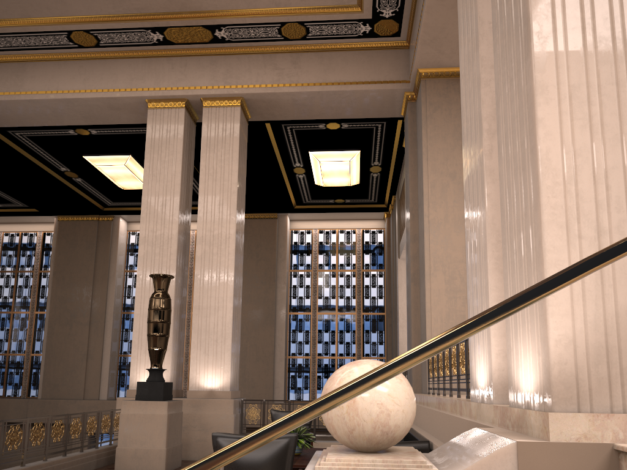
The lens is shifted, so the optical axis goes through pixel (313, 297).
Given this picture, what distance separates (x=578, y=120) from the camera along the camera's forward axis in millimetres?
2616

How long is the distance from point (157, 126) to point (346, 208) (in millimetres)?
7338

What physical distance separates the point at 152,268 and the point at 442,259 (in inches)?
194

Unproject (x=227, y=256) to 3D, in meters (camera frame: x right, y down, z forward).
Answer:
(-1.49, -0.71, 9.36)

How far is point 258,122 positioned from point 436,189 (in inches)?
163

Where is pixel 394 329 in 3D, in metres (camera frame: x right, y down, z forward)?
(2.23, 0.90, 14.84)

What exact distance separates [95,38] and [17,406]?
11092 mm

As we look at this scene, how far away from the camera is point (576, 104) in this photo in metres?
2.63

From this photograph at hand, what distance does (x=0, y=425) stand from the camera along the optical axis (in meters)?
5.68

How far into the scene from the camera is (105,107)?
33.5 ft

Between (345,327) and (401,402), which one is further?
(345,327)

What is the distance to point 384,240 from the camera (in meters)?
16.7

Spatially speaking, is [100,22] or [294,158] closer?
[100,22]

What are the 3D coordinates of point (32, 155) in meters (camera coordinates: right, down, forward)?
(-6.69, -3.36, 12.83)

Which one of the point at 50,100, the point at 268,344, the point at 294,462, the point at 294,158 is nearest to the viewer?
the point at 294,462

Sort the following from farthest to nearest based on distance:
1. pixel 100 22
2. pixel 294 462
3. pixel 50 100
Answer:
1. pixel 50 100
2. pixel 100 22
3. pixel 294 462

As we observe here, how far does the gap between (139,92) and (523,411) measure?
930cm

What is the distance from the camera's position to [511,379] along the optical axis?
3043mm

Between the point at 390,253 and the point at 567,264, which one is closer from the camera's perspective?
the point at 567,264

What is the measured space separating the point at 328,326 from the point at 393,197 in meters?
4.34

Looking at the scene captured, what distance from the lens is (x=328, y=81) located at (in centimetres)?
957

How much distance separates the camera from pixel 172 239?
9.49 metres
